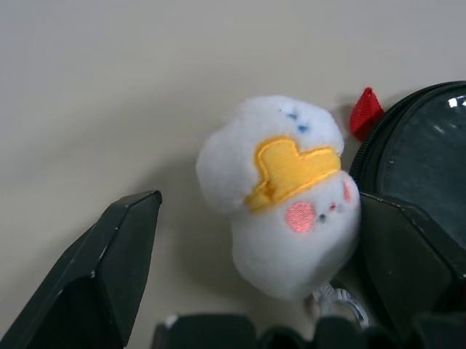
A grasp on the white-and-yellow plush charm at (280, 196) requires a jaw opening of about 38mm.
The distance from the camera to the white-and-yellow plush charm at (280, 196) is 81mm.
